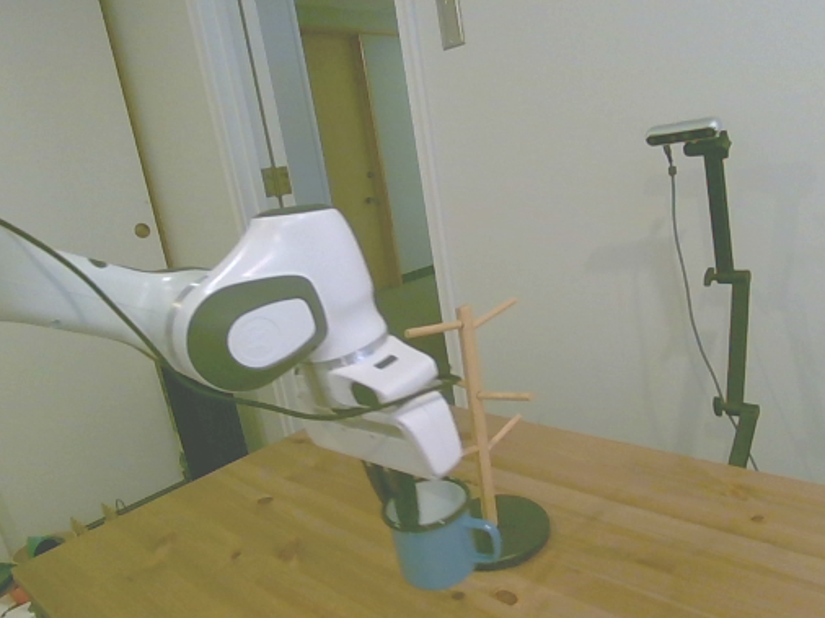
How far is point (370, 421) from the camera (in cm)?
59.7
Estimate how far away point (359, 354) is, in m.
0.559
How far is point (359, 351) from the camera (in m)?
0.559
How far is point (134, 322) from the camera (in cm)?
54.5
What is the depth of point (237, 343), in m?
0.477
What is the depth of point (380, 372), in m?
0.556
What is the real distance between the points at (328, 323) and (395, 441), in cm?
12.7
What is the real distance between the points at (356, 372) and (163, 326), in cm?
15.8
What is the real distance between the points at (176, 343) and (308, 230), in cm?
13.3
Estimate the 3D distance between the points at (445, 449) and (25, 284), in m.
0.345
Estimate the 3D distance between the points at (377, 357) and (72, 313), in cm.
24.1
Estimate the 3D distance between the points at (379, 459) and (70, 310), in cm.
28.5
